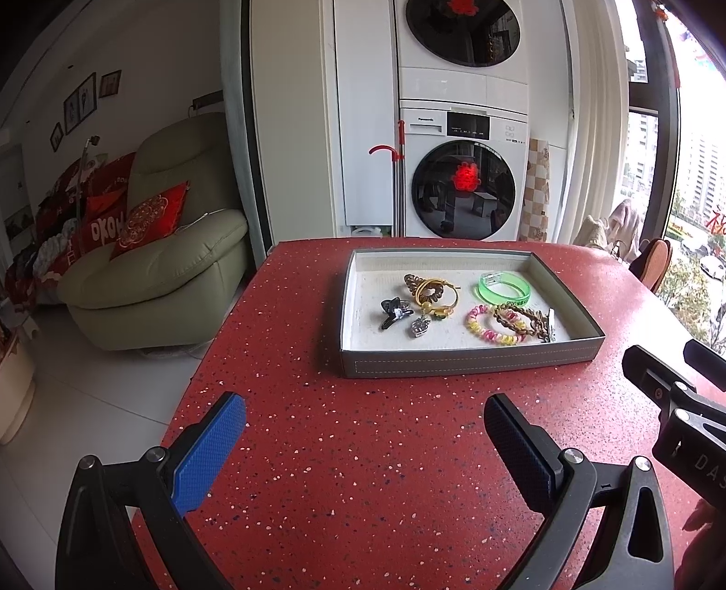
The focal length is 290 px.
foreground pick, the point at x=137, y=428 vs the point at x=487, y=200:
The point at x=137, y=428
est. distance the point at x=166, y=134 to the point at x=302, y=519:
181.6 centimetres
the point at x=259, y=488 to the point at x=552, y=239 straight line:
171.6 centimetres
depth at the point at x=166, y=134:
114.2 centimetres
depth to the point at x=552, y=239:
134.4 centimetres
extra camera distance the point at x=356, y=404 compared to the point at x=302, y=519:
8.8 centimetres
